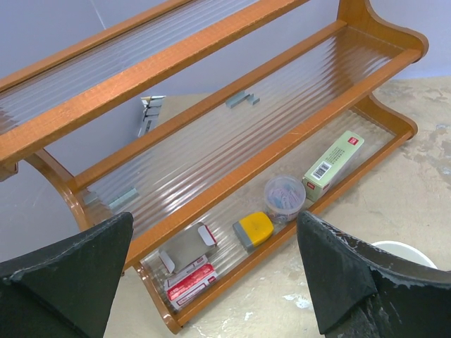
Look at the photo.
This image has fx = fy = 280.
I need to move sideways to line up with the green-and-white box seen at (326,169), and the move is 6.1 inches right.
The distance separating the wooden rack seen at (361,51) from the fingertips is 15.2 inches.
The approach-axis offset between the TCP and the green-and-white box seen at (326,169) is 7.6 inches.
